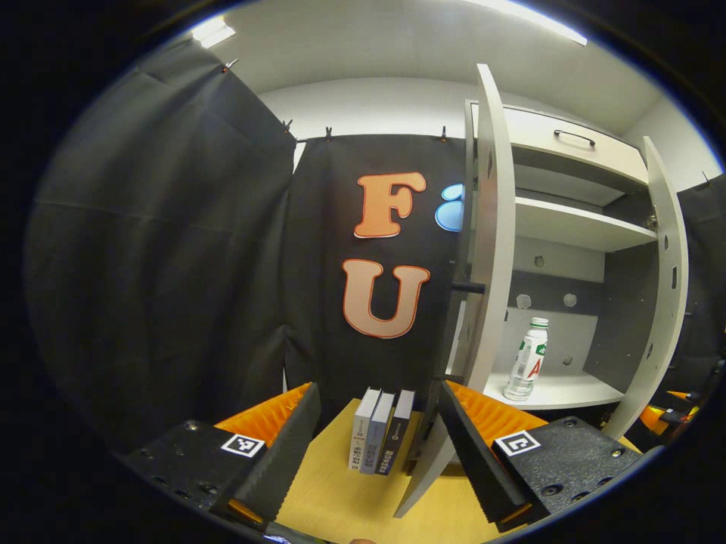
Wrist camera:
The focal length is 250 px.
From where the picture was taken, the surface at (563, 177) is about 422 mm away.
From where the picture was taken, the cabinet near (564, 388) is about 352 mm away.
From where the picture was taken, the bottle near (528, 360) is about 357 mm away.
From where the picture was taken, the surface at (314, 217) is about 889 mm away.
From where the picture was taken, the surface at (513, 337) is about 575 mm away.
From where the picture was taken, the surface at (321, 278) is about 877 mm away.
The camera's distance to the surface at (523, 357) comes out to 366 mm.
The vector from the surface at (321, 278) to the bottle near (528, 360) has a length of 718 mm.
